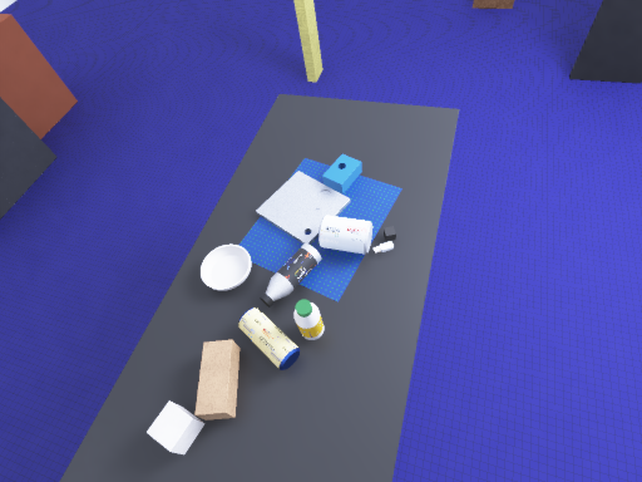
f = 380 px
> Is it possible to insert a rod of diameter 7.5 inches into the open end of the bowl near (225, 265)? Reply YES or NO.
NO
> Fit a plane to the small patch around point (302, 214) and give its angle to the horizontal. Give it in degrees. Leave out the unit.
0
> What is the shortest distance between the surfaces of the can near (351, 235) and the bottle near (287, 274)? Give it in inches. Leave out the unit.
0.8
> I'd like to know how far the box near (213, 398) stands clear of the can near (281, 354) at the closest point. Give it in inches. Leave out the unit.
1.0
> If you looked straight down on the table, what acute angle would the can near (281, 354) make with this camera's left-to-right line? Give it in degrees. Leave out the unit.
44
